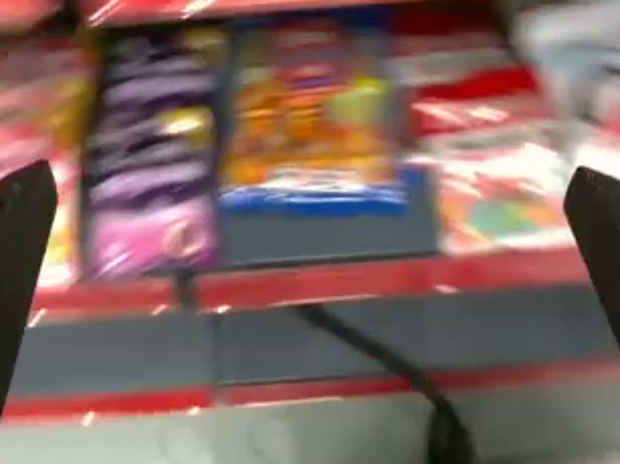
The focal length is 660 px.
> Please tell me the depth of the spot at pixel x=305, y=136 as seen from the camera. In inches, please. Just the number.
23.3
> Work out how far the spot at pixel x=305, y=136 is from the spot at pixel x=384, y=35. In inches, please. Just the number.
5.5
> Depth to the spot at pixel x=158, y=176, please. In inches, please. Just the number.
22.5
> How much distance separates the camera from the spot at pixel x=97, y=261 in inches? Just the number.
21.3
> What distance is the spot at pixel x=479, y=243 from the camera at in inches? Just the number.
23.6
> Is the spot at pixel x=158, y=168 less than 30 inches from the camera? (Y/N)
Y
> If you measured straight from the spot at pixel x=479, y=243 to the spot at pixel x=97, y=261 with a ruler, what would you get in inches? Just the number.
13.1
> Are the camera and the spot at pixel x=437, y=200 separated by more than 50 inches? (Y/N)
N
